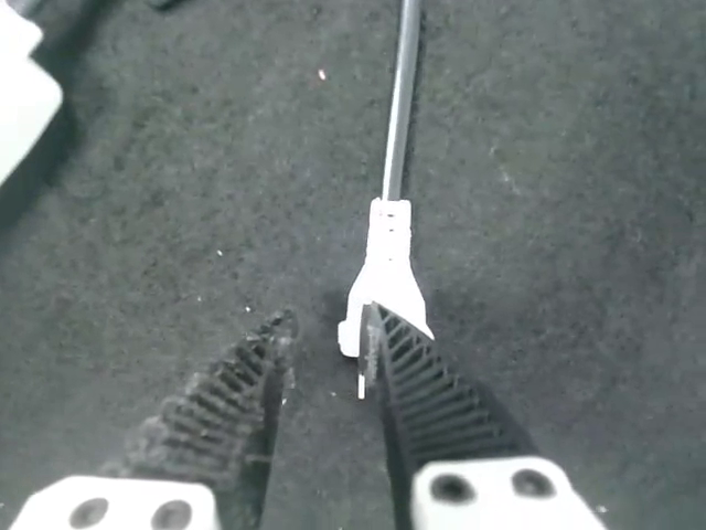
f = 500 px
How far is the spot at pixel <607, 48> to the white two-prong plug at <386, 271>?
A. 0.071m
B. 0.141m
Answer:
A
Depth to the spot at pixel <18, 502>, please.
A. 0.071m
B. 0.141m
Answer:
B
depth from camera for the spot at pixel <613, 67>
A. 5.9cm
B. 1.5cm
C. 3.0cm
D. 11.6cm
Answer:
D
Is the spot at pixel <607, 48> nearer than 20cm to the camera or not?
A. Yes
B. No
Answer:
A
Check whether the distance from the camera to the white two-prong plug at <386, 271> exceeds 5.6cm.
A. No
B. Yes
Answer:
B
